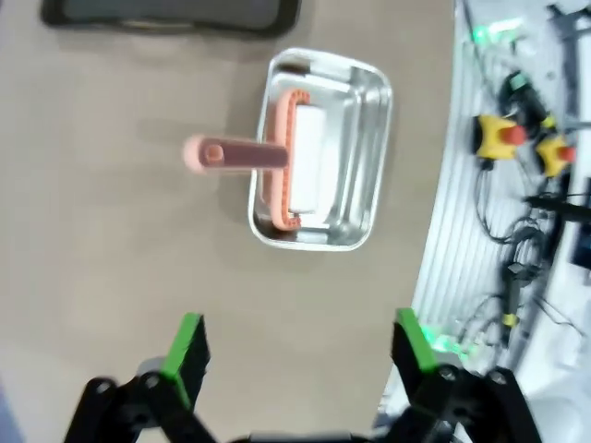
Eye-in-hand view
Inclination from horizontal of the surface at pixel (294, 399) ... 0°
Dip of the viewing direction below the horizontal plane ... 71°
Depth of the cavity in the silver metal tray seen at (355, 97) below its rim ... 2.2 inches
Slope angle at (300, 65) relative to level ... 84°
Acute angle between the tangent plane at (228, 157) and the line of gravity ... 44°
